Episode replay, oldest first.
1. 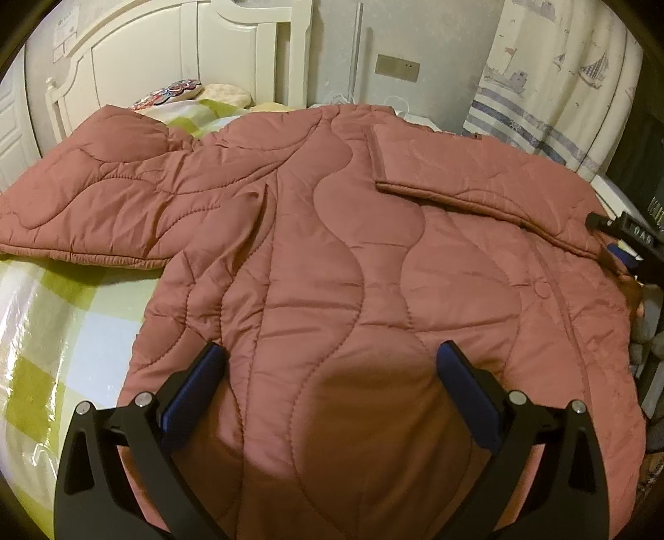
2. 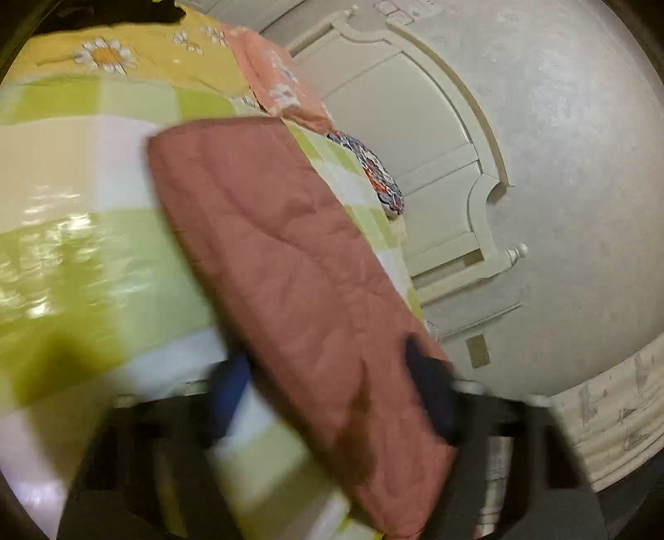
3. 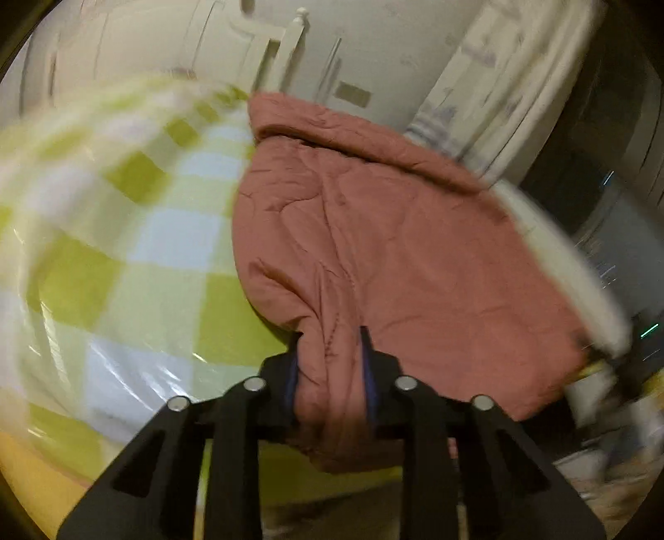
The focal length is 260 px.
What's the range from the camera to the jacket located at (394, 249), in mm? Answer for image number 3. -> 190
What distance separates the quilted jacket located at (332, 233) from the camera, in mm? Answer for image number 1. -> 149
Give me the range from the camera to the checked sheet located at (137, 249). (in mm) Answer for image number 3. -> 130
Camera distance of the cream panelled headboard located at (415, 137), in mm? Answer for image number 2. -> 925
